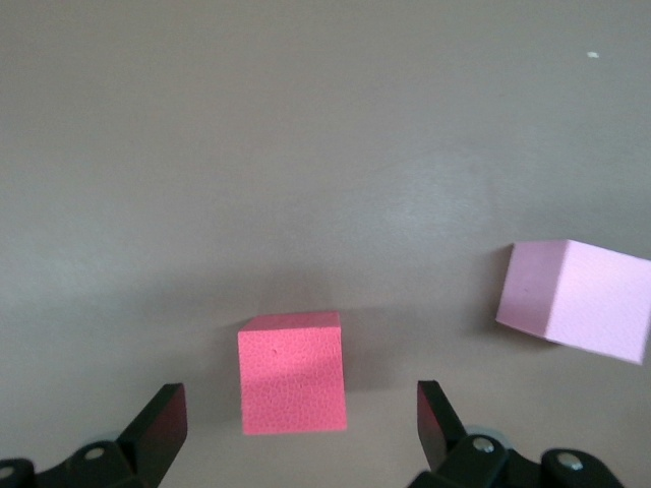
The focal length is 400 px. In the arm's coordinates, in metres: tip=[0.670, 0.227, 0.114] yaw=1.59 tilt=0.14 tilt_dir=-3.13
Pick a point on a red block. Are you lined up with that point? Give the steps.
Red block: at (290, 353)
Spot straight below the gripper: (308, 353)
Error right in the picture ≈ -0.011 m
Error up in the picture ≈ 0.000 m
Picture right, in the arm's axes = (cos(yaw), sin(yaw)) = (cos(1.59), sin(1.59)) = (-0.019, 1.000)
Picture up, in the arm's axes = (-sin(yaw), cos(yaw)) = (-1.000, -0.019)
Move = error right × picture right + error up × picture up = -0.011 × (-0.019, 1.000) + 0.000 × (-1.000, -0.019) = (0.000, -0.011) m
New position = tip + move = (0.670, 0.227) + (0.000, -0.011) = (0.670, 0.216) m
Distance to move = √(0.000² + (-0.011)²) = 0.011 m
Lined up (within 0.02 m)? 0.011 < 0.02, so yes
